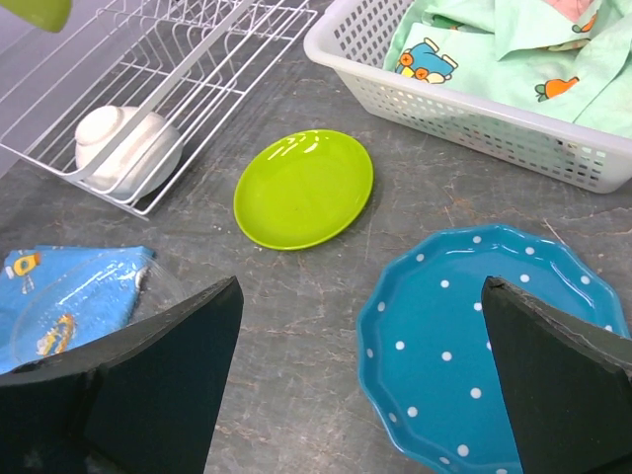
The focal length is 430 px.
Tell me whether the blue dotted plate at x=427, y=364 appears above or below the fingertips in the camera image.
below

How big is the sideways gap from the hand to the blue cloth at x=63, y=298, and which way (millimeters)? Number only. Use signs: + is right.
-312

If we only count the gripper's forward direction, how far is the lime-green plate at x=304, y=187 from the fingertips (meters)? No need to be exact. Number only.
0.25

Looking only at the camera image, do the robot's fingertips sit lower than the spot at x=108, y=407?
no

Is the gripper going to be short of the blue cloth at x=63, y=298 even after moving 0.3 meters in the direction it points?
no

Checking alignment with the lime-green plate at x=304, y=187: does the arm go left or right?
left

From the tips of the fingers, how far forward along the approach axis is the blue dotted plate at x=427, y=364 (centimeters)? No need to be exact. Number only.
5

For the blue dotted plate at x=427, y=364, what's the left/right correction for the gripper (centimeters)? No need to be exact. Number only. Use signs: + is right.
+5

